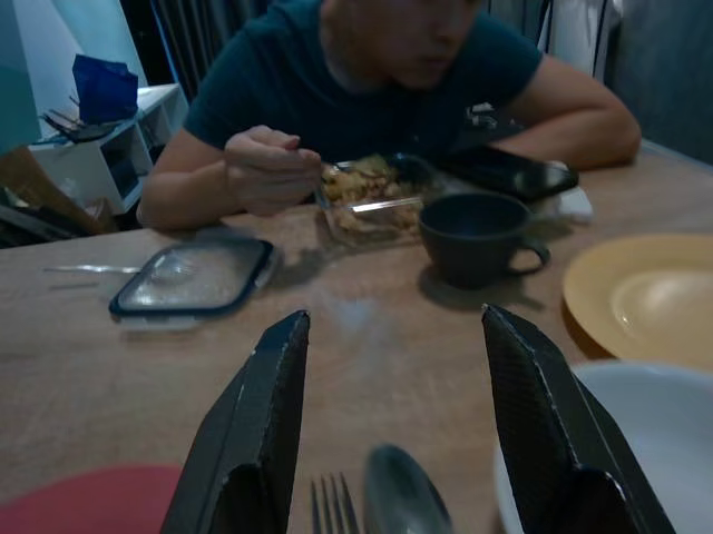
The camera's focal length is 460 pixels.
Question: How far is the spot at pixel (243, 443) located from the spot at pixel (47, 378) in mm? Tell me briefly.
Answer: approx 390 millimeters

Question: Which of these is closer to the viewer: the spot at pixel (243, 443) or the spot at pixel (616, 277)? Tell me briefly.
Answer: The spot at pixel (243, 443).

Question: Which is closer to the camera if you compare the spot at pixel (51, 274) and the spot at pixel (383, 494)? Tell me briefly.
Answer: Pretty sure it's the spot at pixel (383, 494).

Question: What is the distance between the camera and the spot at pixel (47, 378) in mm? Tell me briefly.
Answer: I'd estimate 369 millimeters.

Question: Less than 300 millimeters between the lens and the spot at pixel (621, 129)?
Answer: No

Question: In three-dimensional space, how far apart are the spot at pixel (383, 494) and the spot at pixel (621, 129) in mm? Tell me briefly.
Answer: approx 578 millimeters

